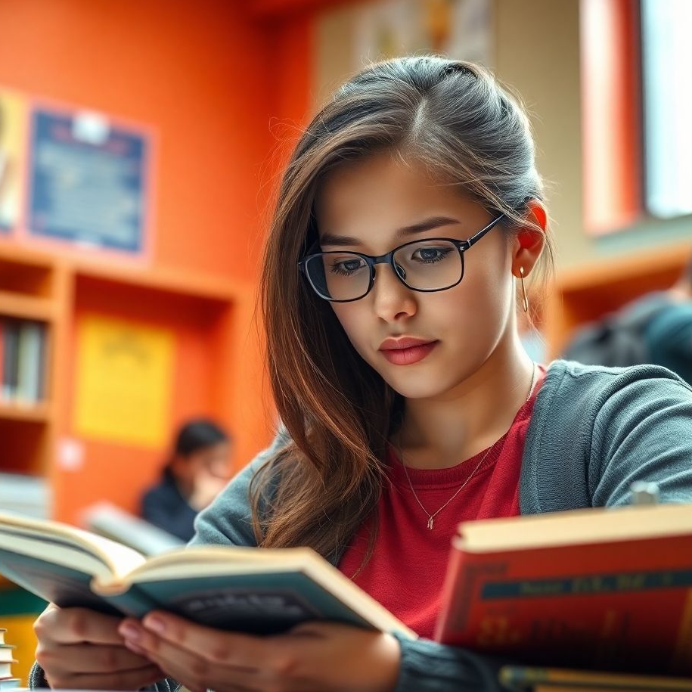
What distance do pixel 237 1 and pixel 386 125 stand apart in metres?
4.54

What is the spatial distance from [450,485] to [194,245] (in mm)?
4099

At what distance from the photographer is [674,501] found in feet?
3.07

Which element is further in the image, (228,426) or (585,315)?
(228,426)

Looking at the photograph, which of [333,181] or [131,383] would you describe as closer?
[333,181]

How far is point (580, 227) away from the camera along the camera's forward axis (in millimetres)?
4274

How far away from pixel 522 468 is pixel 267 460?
1.07 feet

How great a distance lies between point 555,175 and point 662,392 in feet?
10.7

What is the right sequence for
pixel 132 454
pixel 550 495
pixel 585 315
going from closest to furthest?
pixel 550 495 < pixel 585 315 < pixel 132 454

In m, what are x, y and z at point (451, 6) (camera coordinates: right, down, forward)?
(0.42, -1.36, 4.81)

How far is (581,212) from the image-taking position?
4277 millimetres

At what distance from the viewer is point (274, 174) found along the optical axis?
5.03ft

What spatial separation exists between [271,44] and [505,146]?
4.56 meters

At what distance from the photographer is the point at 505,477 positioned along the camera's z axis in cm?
124

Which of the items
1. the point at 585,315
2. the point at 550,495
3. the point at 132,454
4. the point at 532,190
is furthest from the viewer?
the point at 132,454

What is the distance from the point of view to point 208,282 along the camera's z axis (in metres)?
4.95

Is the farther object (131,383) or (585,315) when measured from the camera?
(131,383)

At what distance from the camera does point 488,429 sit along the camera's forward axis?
1.32 m

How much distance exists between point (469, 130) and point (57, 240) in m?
3.71

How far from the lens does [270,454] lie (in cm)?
141

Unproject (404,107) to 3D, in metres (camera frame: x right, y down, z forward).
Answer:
(0.06, -0.26, 1.32)

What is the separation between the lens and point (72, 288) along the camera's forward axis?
15.6 feet

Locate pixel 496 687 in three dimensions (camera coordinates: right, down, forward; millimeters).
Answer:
(98, 222, 783)
